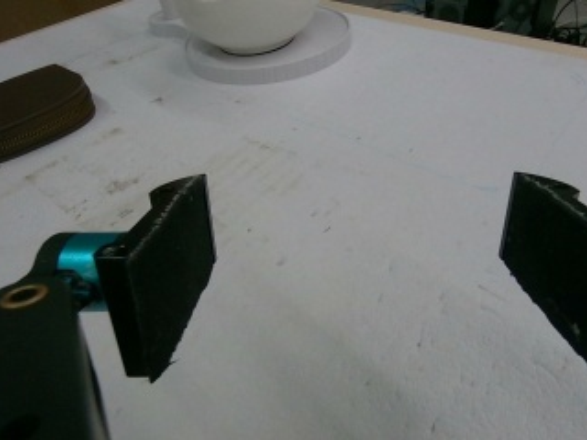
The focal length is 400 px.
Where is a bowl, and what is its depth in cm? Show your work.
Location: (250, 26)
Opposite edges: (186, 27), (303, 27)
Span in the image = 303 - 186 = 117 px
Real span ≈ 10.4 cm
Distance from the camera = focal length * real span / span in the image = 400 * 10.4 / 117 = 35.6 cm
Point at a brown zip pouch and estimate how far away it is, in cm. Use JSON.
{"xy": [13, 116], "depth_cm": 29.1}
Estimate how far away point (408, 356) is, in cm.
16.5
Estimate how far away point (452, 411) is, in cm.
14.9
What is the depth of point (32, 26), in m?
1.557
